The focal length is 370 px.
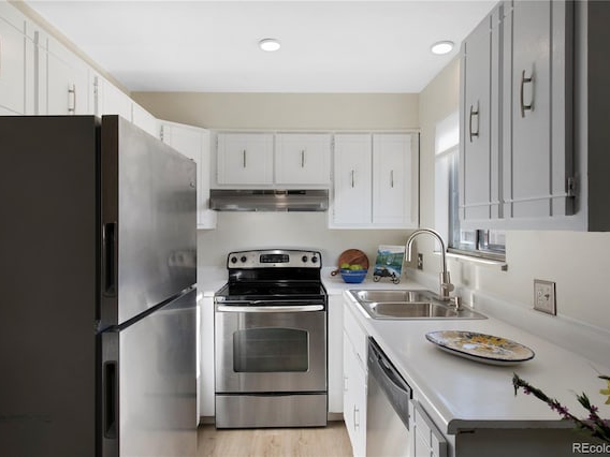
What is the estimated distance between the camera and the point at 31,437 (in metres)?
0.99

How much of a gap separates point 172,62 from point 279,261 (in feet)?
5.25

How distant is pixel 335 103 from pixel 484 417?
262 cm

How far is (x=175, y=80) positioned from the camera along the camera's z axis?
2755mm

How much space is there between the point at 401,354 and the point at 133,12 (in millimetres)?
1973

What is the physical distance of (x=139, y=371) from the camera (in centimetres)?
112

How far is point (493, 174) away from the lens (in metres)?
1.24

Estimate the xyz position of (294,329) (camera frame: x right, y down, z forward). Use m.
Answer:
(-0.07, 0.67, 2.47)

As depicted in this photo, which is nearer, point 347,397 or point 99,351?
point 99,351

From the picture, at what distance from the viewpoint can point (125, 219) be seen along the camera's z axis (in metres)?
1.02

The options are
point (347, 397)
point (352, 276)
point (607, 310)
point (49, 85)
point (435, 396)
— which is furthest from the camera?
point (352, 276)

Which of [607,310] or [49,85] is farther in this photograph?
[49,85]

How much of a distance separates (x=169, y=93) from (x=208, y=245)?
4.14 feet

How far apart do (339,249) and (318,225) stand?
0.27 meters

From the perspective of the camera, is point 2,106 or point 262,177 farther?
point 262,177

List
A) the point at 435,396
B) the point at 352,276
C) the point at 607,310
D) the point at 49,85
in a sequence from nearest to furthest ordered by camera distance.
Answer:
the point at 435,396 < the point at 607,310 < the point at 49,85 < the point at 352,276

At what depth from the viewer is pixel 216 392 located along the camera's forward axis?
97.1 inches

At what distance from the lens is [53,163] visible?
975mm

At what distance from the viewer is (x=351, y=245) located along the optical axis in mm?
3132

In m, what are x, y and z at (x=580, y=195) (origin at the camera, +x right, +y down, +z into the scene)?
(0.63, -0.07, 0.86)

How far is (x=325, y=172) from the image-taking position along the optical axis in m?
2.91

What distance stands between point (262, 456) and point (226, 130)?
2258 millimetres

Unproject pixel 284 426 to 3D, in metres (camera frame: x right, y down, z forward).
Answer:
(-0.14, 1.32, 2.49)
